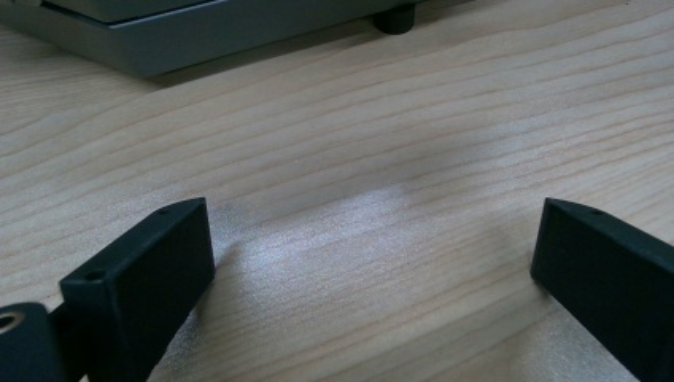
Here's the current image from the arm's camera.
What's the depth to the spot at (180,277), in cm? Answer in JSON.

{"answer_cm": 6.5}

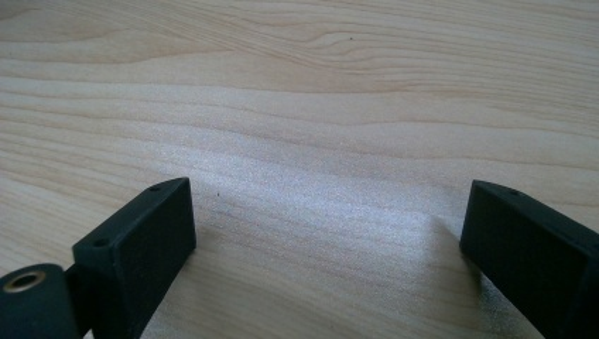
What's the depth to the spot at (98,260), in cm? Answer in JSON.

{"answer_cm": 5.2}

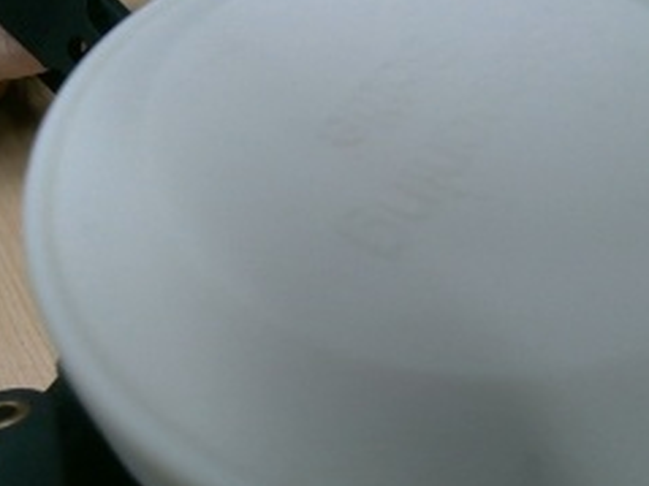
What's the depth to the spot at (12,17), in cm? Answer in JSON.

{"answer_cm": 18.2}

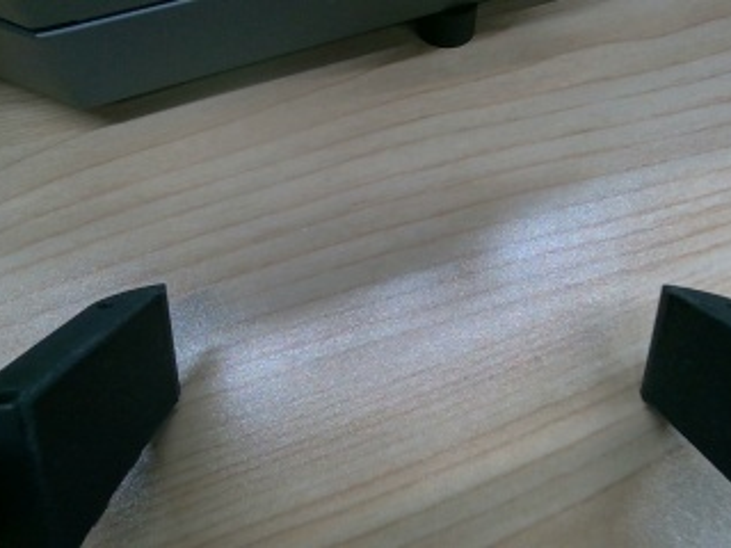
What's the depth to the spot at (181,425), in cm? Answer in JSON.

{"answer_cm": 7.7}

